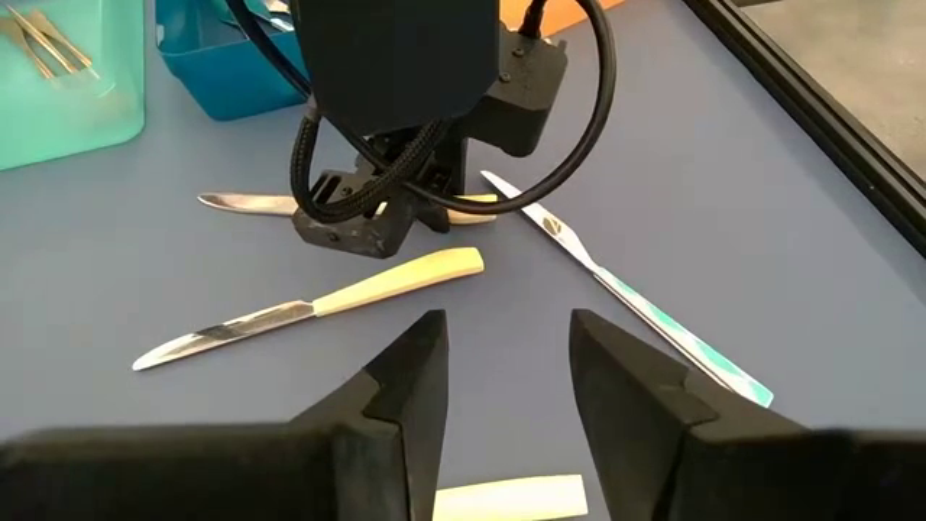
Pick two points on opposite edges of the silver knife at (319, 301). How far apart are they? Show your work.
Actual size: about 20.9 cm
Edge pixels: (148, 351), (479, 256)
Apparent size = sqrt((479 - 148)^2 + (351 - 256)^2) = 344 px
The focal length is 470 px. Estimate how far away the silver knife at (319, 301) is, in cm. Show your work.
Distance from the camera = focal length * actual size / apparent size = 470 * 20.9 / 344 = 28.6 cm
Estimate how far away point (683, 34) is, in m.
0.45
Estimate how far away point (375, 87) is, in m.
0.14
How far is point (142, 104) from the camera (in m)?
0.39
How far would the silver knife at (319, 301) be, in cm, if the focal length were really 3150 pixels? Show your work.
Distance from the camera = focal length * actual size / apparent size = 3150 * 20.9 / 344 = 191.4 cm
